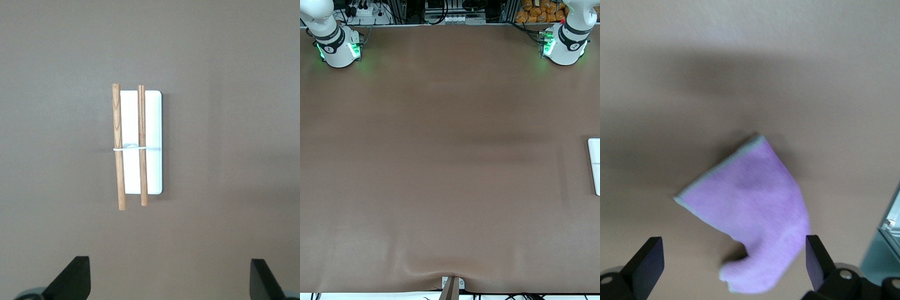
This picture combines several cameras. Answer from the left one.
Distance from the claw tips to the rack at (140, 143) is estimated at 41.4 cm.
